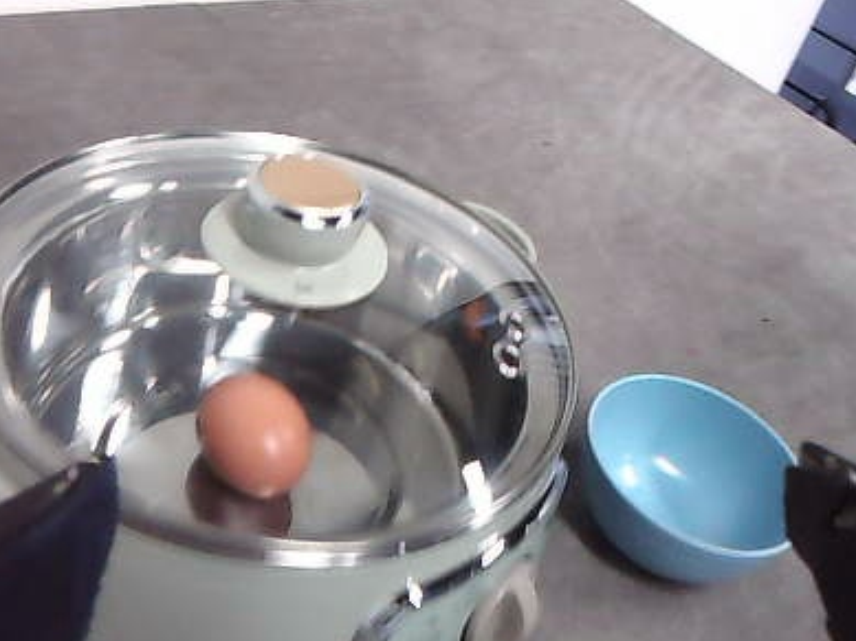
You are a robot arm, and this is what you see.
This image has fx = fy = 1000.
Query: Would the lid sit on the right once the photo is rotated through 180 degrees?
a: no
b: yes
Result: b
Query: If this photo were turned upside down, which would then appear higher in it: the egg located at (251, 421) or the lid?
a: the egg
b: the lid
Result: a
